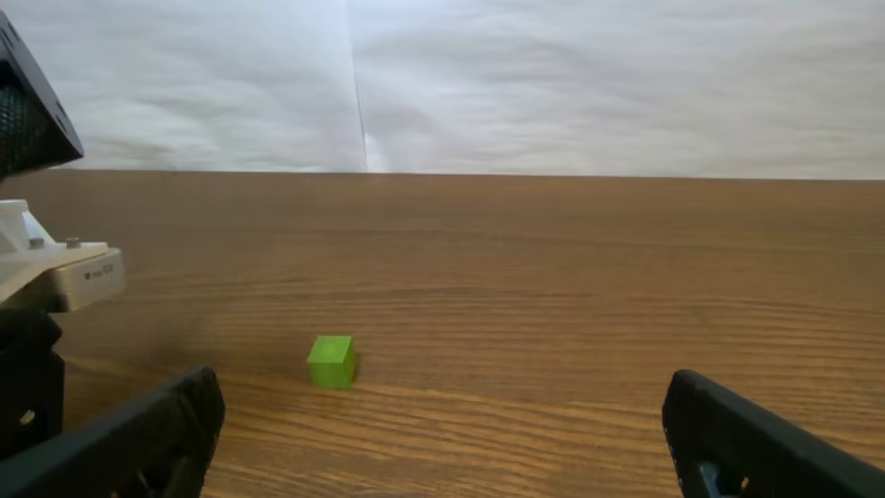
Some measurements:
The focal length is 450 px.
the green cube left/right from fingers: Left: 3.1 in
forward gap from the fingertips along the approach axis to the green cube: 6.7 in
